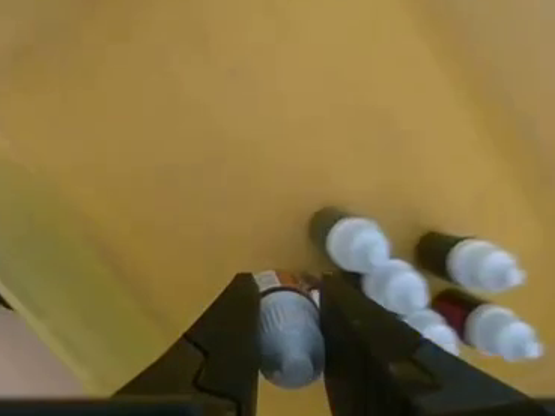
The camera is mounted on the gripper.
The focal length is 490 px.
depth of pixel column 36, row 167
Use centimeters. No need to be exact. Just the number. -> 17
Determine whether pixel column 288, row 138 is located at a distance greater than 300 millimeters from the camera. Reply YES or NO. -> NO.
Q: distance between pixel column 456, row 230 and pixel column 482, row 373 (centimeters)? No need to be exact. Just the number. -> 15
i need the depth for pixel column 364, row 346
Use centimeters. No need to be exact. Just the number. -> 7
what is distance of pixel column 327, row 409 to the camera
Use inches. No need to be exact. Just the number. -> 8
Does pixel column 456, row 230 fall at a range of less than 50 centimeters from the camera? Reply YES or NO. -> YES.
